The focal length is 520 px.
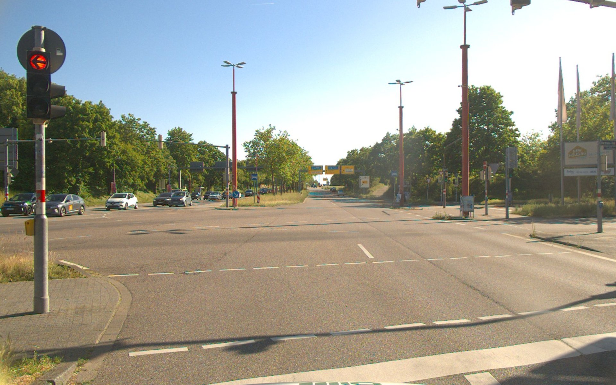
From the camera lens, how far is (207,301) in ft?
24.4

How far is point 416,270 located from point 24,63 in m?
7.57

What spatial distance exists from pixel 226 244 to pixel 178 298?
24.2ft

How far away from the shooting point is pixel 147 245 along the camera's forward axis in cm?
1479

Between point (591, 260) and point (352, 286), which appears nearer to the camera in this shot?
point (352, 286)

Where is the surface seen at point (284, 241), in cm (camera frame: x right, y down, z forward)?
(-89, 153, 1608)

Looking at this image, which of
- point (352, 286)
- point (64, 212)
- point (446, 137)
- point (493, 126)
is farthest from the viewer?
point (446, 137)

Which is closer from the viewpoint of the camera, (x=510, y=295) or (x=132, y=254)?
(x=510, y=295)

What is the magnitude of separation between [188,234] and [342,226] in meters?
7.05

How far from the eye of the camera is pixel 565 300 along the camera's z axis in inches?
299

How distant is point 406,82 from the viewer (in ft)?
180

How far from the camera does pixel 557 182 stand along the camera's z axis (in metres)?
68.0

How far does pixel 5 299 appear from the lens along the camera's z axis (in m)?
7.61

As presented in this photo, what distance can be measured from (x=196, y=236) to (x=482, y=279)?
10.8 m

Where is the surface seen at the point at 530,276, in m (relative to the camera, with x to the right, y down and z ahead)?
(4.09, 1.57, 9.76)

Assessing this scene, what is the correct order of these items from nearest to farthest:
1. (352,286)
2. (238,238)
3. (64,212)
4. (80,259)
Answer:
(352,286)
(80,259)
(238,238)
(64,212)

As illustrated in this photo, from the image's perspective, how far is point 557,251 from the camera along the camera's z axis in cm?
1401

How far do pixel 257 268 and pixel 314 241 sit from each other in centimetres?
571

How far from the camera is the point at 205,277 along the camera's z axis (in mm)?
9516

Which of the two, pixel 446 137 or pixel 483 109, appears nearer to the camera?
pixel 483 109

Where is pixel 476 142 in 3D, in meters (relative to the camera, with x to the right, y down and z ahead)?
(19.82, -5.36, 62.78)

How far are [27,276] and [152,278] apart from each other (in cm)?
221

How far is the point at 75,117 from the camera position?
209 feet
